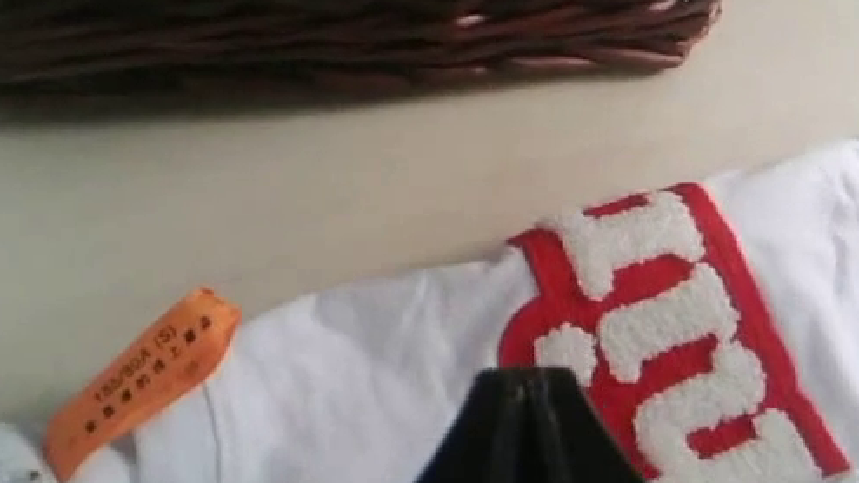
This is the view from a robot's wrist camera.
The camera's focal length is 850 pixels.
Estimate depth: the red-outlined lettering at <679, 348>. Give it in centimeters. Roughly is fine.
I'd say 26 cm.
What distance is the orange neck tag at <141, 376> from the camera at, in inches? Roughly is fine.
That's 8 in.
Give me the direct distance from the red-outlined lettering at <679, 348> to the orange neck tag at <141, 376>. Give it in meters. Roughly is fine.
They're about 0.15 m apart.
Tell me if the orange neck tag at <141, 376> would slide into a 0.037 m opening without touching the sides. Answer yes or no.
yes
